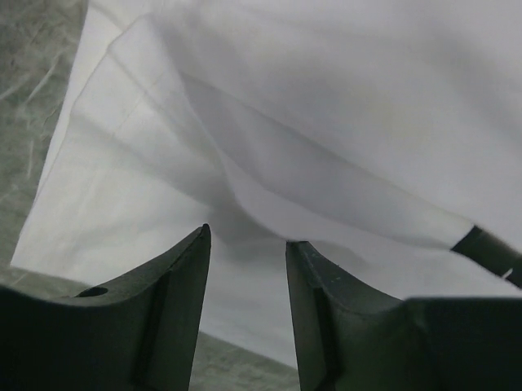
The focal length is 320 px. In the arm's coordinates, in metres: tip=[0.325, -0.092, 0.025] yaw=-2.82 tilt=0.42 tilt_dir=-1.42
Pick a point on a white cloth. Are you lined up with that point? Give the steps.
White cloth: at (352, 126)
Going straight down, the gripper lands at: (246, 220)
Gap right in the image ≈ 0.046 m
Gap up in the image ≈ 0.048 m
Image right, in the arm's axes = (cos(yaw), sin(yaw)) = (cos(-2.82), sin(-2.82)) = (-0.949, -0.316)
Image up, in the arm's axes = (-sin(yaw), cos(yaw)) = (0.316, -0.949)
Move = gap right × image right + gap up × image up = 0.046 × (-0.949, -0.316) + 0.048 × (0.316, -0.949) = (-0.028, -0.060) m
Target = tip + move = (0.325, -0.092) + (-0.028, -0.060) = (0.297, -0.152) m
Length of the move = √((-0.028)² + (-0.060)²) = 0.066 m
Lined up (within 0.02 m)? 0.066 ≥ 0.02, so no
